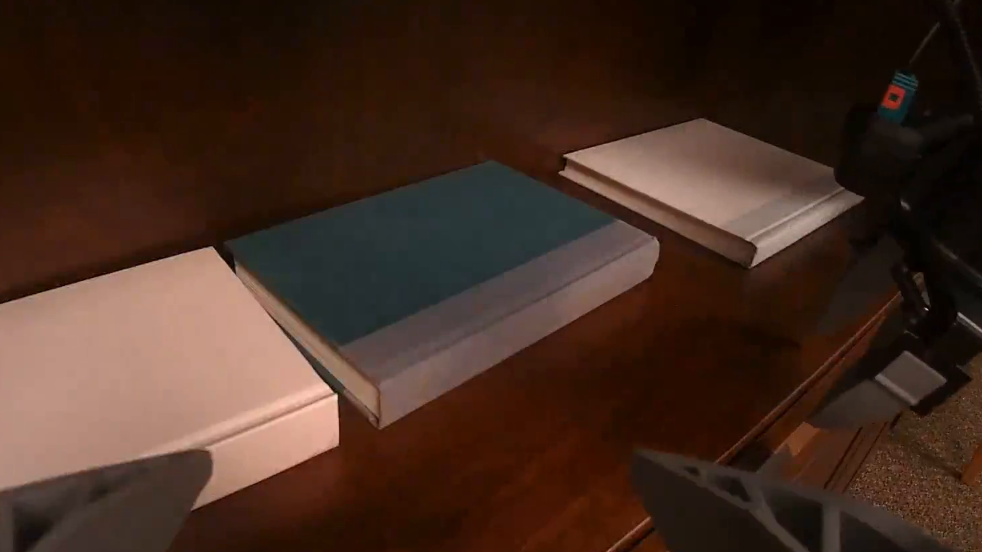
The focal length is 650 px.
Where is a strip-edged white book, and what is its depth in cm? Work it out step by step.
Location: (711, 187)
Edges: (600, 144), (820, 229)
Apparent size = √((820 − 600)² + (229 − 144)²) = 236 px
Physical size ≈ 20.6 cm
Distance from the camera = focal length × physical size / apparent size = 650 × 20.6 / 236 = 56.7 cm
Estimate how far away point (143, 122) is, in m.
0.344
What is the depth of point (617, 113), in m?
0.612
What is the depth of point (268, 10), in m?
0.358
